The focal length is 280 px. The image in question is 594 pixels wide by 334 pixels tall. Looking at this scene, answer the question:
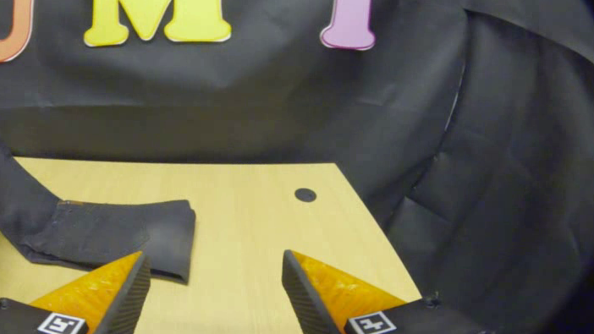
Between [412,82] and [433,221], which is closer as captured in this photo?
[412,82]

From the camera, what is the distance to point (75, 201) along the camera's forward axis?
442 millimetres

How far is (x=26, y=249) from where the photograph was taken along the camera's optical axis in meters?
0.290

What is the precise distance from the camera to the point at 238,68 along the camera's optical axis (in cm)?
56.6

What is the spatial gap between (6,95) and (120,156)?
440 millimetres

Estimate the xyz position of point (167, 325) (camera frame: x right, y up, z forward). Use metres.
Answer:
(-0.167, -0.276, 0.307)

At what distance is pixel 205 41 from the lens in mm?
511

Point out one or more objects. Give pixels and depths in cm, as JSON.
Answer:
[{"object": "jeans", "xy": [96, 233], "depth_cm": 37.2}]

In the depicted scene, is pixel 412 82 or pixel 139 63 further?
pixel 412 82

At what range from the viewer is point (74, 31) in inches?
15.70

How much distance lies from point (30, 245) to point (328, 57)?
79.1cm

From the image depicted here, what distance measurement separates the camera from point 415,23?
0.592 metres

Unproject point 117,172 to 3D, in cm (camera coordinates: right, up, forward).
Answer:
(-46.1, -2.5, 59.1)

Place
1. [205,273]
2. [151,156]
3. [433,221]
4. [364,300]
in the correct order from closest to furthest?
[364,300], [205,273], [151,156], [433,221]

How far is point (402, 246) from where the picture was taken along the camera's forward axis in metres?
1.001

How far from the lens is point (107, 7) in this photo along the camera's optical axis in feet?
1.297

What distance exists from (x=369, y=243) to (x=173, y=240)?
0.389 m

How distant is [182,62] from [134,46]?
124 mm
